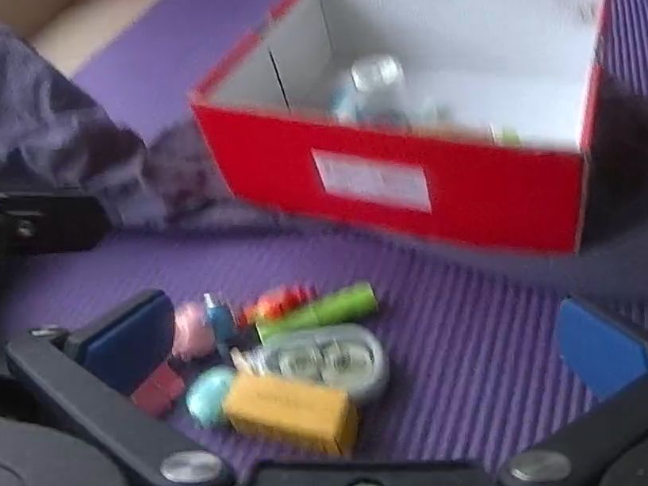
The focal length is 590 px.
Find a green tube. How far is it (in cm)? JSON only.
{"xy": [352, 303], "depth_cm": 37.8}
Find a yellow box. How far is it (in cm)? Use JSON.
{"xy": [312, 417], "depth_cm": 30.1}
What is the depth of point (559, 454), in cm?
5.8
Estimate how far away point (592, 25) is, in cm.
46.9
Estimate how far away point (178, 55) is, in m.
0.739
